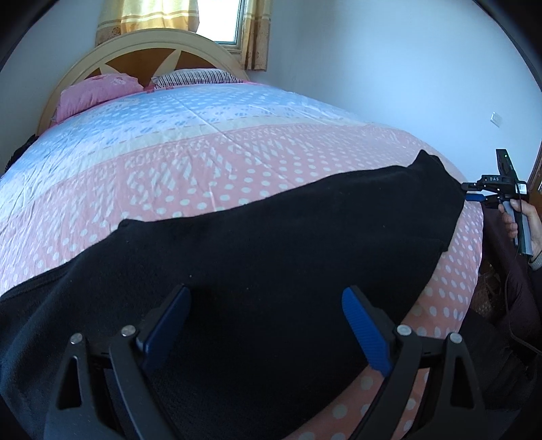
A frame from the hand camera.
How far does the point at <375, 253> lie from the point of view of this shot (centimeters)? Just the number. 13.8
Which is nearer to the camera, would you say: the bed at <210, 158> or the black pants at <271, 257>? black pants
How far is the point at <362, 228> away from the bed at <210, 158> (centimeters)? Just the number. 20.3
